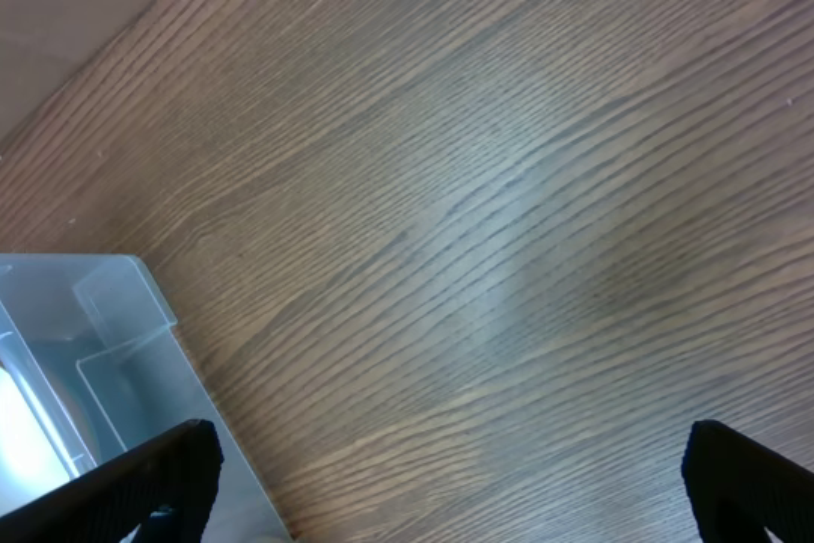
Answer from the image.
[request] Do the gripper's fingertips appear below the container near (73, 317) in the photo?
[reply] yes
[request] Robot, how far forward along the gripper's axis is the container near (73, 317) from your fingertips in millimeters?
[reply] 233 mm
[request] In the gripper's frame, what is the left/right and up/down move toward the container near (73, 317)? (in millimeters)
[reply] 273 mm to the left, then 107 mm down
